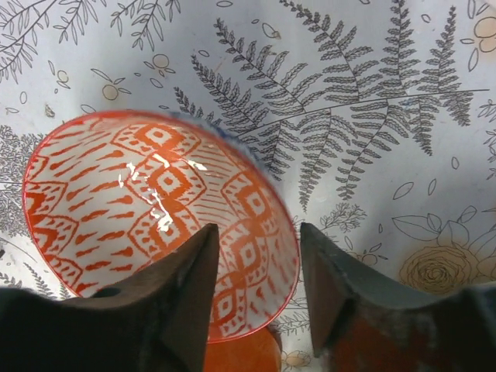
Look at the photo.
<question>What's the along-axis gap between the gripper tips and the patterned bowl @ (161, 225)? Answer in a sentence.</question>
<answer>Measured along the approach axis, the fingertips are short of the patterned bowl @ (161, 225) by 1.4 centimetres.</answer>
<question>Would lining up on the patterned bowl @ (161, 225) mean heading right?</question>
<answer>no</answer>
